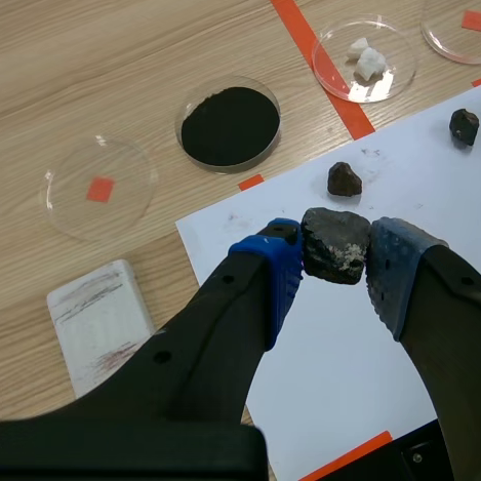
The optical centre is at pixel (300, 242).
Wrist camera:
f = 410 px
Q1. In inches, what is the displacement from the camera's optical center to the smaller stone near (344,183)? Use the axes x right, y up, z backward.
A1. (1.3, 1.8, -12.0)

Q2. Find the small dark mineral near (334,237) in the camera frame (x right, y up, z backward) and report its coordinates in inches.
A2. (0.5, 0.1, -5.4)

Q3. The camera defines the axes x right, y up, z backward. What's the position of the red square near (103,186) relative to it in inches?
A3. (-6.5, 1.8, -13.2)

